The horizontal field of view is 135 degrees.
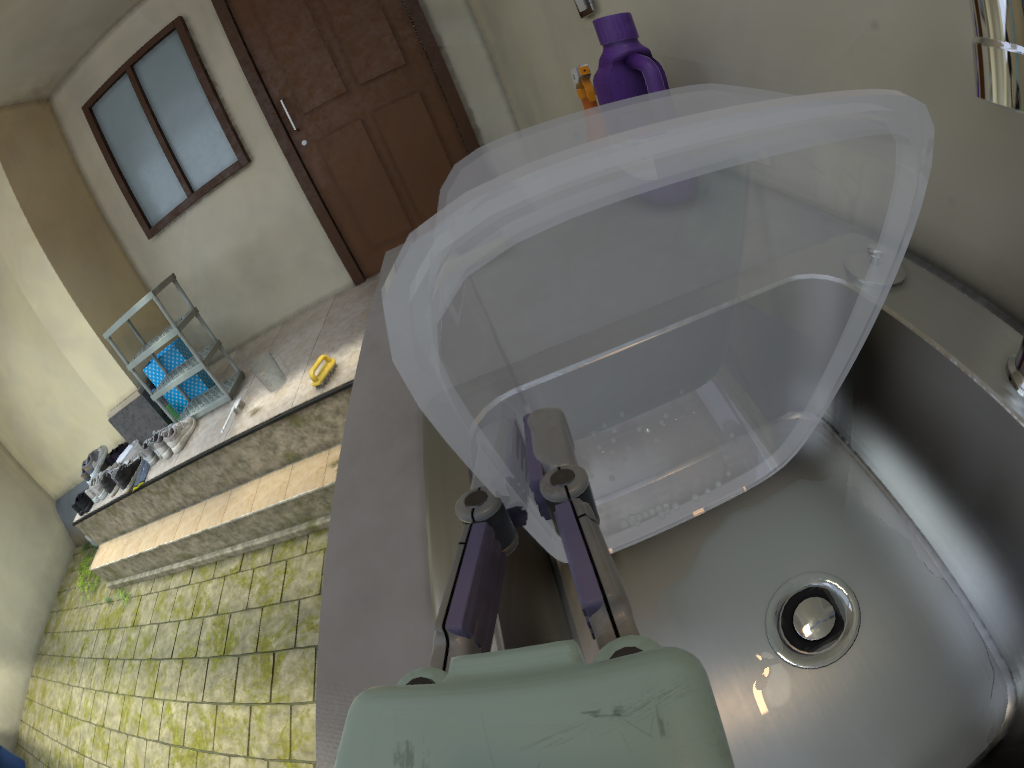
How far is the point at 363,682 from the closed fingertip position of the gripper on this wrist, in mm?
195

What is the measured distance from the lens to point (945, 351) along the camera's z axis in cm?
21.3

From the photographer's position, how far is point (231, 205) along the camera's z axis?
1959 millimetres

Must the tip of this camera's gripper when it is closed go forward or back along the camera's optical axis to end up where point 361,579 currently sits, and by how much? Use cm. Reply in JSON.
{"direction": "forward", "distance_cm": 13.8}

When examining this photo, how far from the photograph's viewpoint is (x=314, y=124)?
5.954ft

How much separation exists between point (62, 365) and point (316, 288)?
1.883 metres

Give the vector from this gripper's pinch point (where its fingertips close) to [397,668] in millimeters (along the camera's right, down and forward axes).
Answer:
(-70, 141, 80)

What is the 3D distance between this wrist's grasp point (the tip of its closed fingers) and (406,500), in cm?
21.0

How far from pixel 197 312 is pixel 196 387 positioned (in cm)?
52.3

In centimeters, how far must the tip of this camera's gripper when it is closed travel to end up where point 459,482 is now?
18.6

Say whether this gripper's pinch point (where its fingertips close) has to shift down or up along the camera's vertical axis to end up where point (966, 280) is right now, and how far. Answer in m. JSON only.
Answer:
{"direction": "up", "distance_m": 0.122}

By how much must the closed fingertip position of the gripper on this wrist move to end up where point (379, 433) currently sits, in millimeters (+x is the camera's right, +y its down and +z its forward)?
(-126, 22, 257)

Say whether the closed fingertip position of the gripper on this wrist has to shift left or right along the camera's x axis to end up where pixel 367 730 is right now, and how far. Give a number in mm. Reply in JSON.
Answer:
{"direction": "left", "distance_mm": 25}

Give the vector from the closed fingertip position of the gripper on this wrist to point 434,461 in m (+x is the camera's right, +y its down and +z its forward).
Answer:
(-0.064, 0.036, 0.198)

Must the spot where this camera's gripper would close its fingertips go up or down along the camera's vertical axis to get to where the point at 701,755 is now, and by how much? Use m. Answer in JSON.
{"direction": "down", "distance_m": 0.018}

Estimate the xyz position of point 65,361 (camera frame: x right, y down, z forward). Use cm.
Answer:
(-281.4, -14.2, 168.9)

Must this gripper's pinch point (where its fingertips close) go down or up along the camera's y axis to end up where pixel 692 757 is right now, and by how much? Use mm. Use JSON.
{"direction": "down", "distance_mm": 18}

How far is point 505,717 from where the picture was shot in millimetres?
44

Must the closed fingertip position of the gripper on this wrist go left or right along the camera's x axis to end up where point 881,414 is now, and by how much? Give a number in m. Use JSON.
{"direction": "right", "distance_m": 0.346}

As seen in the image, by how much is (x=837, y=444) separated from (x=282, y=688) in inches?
64.78
